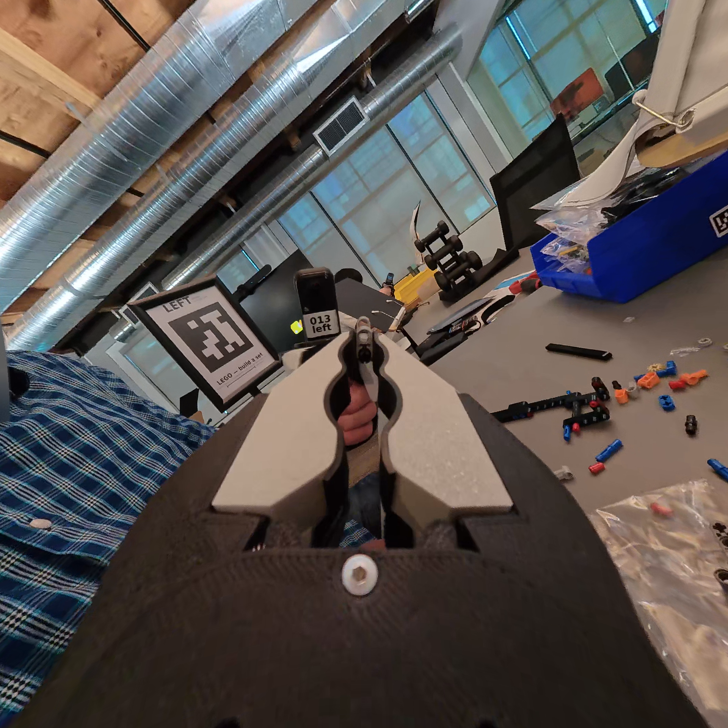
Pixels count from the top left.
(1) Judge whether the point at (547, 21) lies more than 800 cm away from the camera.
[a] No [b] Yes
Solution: a
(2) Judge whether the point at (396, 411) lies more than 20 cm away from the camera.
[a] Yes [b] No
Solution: b
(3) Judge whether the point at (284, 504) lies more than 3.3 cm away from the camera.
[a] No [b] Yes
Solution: b
